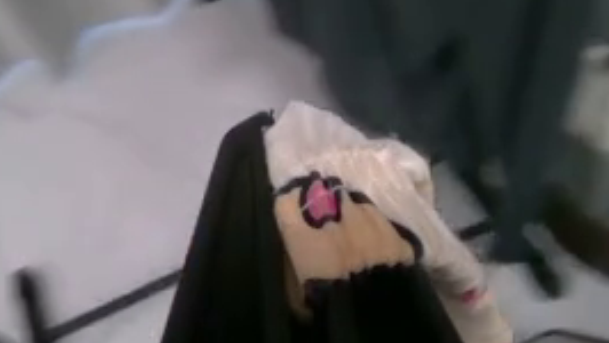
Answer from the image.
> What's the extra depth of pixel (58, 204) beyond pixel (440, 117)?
43.9 cm
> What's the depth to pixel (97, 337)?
112.0 cm
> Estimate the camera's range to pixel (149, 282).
115.9 cm
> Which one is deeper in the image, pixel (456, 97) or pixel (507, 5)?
pixel (456, 97)
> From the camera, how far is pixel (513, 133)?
70.0 cm
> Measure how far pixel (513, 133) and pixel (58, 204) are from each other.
83.4 cm
